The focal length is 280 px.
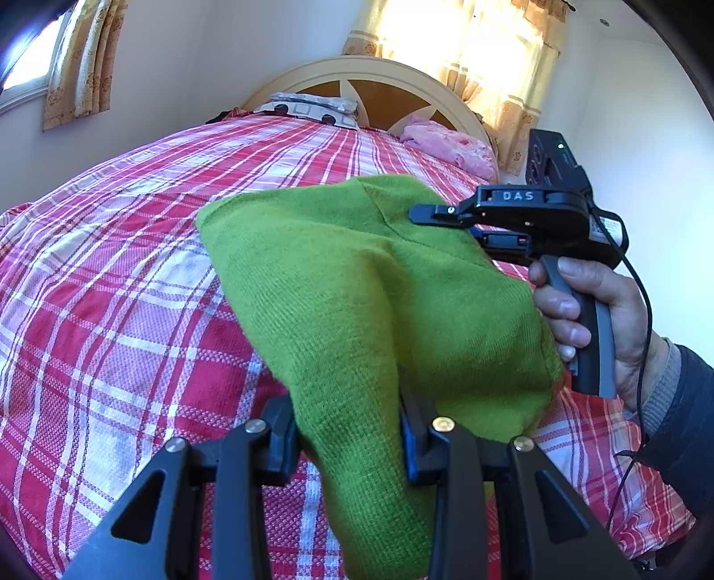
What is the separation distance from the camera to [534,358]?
0.130 meters

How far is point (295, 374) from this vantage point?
0.086 meters

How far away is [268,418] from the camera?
0.267 feet

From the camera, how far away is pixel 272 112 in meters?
1.166

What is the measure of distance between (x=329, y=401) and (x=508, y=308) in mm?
117

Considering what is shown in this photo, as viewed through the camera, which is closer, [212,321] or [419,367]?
[419,367]

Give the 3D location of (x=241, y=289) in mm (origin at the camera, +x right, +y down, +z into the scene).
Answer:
(-49, -7, 117)

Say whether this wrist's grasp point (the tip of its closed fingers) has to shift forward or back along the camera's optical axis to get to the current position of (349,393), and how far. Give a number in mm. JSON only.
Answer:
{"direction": "back", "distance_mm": 49}

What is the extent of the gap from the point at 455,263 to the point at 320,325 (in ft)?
0.334

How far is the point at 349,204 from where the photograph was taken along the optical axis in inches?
7.79

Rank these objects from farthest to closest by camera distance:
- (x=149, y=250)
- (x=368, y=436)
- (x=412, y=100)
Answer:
(x=412, y=100) → (x=149, y=250) → (x=368, y=436)

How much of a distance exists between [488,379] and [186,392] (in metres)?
0.162

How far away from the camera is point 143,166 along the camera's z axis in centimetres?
33.9

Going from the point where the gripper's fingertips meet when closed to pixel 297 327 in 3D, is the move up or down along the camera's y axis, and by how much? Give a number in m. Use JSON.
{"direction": "up", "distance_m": 0.027}

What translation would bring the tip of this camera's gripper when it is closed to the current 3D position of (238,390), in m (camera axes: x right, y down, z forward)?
(-0.059, 0.011, 0.001)

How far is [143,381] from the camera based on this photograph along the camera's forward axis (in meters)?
0.120

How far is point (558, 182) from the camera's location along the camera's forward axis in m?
0.139

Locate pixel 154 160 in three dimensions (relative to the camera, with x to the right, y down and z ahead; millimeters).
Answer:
(-376, -278, 371)

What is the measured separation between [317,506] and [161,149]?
2.256 ft

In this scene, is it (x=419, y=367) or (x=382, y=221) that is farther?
(x=382, y=221)

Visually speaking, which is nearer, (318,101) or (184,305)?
(184,305)

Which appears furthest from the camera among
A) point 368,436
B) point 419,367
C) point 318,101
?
point 318,101

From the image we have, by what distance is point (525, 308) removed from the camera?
0.138m

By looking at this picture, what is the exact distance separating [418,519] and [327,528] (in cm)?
7.1

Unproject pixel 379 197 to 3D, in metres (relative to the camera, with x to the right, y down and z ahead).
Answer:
(0.024, -0.085, 0.204)

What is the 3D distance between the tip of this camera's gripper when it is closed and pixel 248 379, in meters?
0.056
